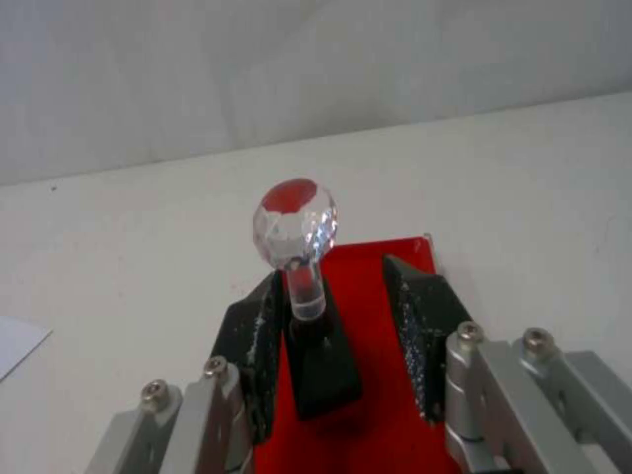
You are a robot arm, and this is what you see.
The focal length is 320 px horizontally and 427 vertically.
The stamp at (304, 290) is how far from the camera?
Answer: approx. 11.7 centimeters
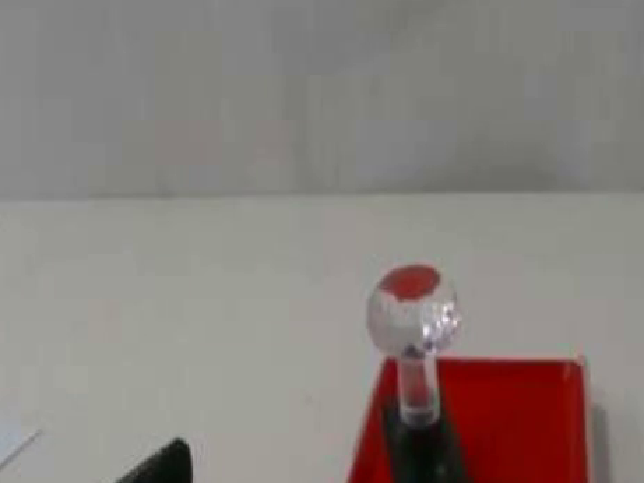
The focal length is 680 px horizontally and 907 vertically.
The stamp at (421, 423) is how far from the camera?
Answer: approx. 24.4 centimeters
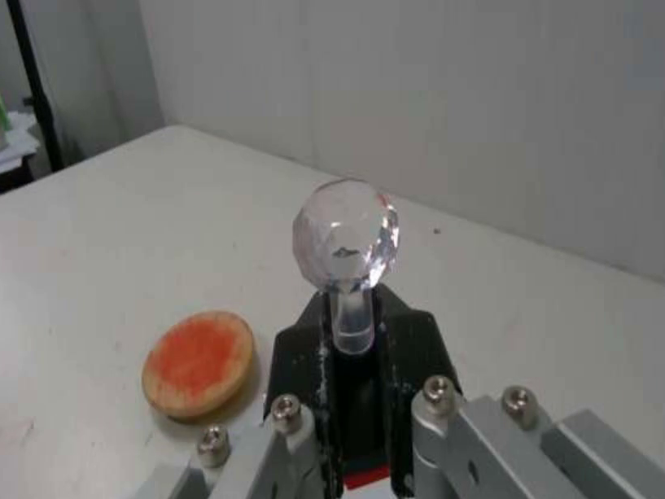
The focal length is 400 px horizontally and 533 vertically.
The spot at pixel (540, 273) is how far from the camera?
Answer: approx. 30.2 centimeters
